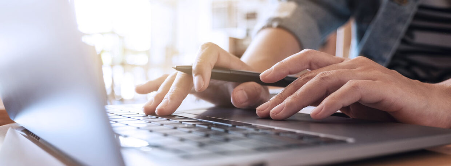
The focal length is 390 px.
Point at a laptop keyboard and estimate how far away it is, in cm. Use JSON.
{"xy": [206, 135], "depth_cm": 31.4}
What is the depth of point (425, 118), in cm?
44.3
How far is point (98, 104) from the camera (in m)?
0.25
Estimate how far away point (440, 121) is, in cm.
45.6
